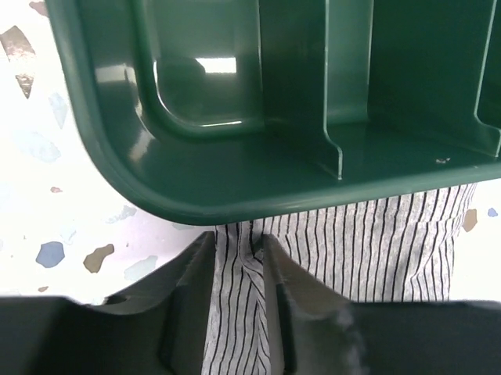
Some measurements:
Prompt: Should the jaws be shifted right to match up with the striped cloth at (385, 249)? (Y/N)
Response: Y

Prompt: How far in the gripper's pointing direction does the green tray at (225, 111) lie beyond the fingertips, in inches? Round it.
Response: Roughly 2 inches

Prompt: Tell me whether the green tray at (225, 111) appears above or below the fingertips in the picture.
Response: Above

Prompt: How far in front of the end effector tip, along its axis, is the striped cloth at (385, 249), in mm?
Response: Roughly 17 millimeters

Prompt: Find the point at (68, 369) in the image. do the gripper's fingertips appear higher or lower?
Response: Higher

